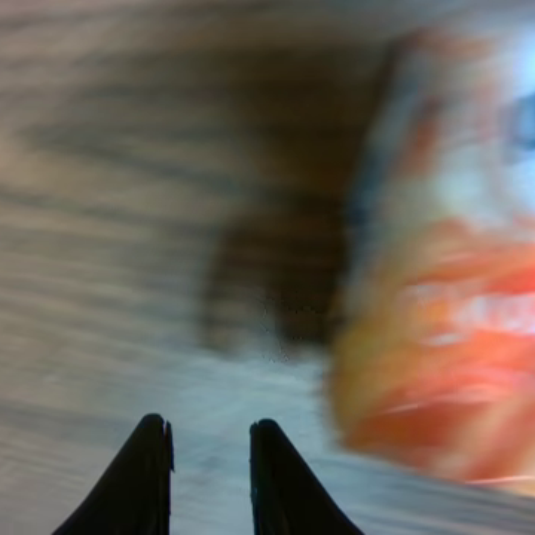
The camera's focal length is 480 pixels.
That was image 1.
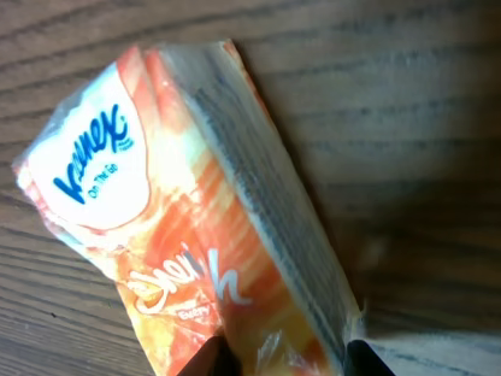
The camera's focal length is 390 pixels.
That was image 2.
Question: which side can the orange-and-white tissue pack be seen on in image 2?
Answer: left

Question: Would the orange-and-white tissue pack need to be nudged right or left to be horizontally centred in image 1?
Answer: left

